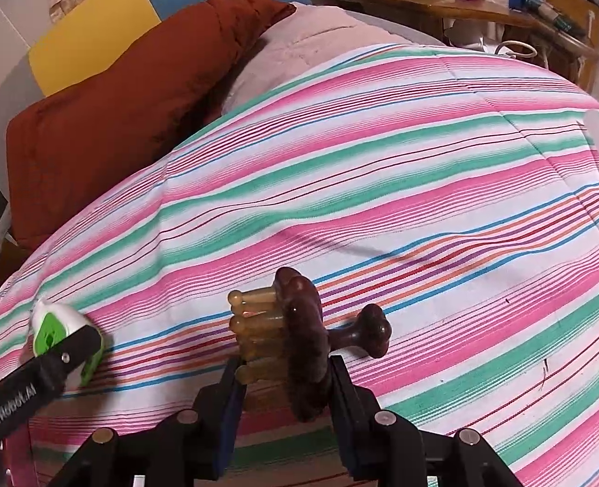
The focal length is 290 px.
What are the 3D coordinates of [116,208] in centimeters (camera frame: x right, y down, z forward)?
(-18.4, -4.3, 24.9)

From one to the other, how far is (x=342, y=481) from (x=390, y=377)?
56 millimetres

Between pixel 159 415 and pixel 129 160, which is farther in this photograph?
pixel 129 160

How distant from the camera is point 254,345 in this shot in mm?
101

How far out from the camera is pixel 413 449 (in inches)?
2.20

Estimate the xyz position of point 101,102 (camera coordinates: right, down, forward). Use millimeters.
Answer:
(-255, -202, 281)

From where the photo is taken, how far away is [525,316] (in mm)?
117

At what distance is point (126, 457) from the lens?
5.2 cm

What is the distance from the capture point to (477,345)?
0.389 ft

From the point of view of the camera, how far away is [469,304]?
0.131 meters

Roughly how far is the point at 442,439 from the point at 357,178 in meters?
0.165

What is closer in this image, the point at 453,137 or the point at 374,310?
the point at 374,310

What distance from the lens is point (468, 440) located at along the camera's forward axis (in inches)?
2.27

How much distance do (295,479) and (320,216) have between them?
151mm

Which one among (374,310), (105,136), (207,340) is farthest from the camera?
(105,136)

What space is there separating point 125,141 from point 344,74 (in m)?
0.278

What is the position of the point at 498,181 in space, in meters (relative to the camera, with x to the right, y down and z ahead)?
(0.145, -0.051, 0.170)

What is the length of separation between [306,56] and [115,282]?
354mm

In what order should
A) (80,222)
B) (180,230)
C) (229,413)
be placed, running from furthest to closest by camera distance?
(80,222) → (180,230) → (229,413)

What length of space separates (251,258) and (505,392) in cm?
16.5

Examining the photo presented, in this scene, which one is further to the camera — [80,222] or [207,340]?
[80,222]

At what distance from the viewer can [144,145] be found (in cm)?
32.4

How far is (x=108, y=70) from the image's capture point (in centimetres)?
29.5
